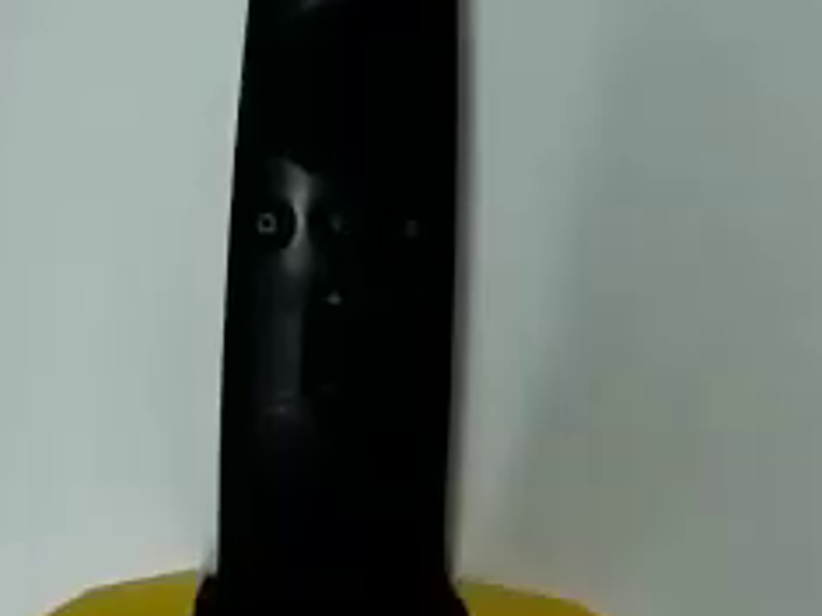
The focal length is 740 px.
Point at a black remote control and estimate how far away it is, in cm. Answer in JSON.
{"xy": [344, 183], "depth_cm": 11.4}
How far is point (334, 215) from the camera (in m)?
0.11
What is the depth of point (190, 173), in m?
0.13
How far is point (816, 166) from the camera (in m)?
0.13
